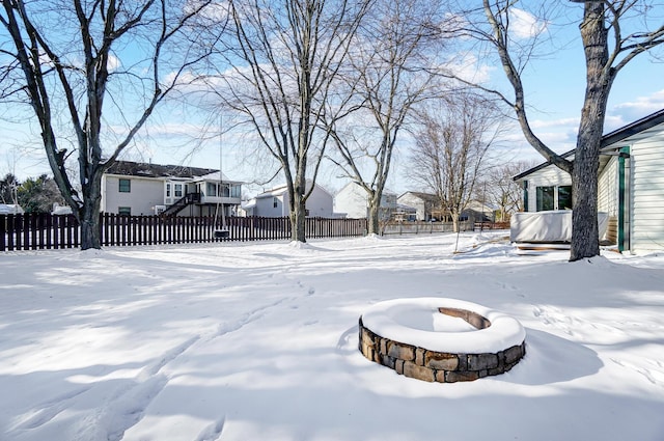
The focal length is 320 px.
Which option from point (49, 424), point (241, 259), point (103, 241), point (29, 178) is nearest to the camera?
point (49, 424)

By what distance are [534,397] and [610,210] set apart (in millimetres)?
11379

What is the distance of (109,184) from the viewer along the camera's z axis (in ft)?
79.0

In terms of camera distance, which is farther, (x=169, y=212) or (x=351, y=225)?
(x=169, y=212)

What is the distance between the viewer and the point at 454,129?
2348cm

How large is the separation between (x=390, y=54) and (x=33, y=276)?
36.3 feet

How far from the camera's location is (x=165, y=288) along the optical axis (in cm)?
498

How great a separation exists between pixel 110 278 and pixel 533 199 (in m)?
14.1

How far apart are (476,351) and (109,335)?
10.5ft

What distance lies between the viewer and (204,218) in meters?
13.2

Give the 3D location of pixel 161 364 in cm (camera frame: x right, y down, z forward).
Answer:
(-129, 109, 243)

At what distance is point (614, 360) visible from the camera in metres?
2.44

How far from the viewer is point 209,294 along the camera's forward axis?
455 cm

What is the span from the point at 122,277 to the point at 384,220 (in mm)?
19048

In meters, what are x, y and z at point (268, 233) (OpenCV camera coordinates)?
(-3.02, 0.64, 15.21)

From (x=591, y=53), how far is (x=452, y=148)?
1898 centimetres

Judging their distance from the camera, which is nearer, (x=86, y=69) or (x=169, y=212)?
(x=86, y=69)

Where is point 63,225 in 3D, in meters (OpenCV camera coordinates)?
(-7.91, 0.15, 9.49)

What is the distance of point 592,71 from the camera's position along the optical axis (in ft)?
19.0

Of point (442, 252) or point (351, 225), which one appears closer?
point (442, 252)

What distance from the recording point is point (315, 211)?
113ft

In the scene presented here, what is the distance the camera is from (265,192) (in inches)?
1356

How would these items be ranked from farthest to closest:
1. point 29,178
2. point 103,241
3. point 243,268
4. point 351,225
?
point 29,178 > point 351,225 > point 103,241 > point 243,268
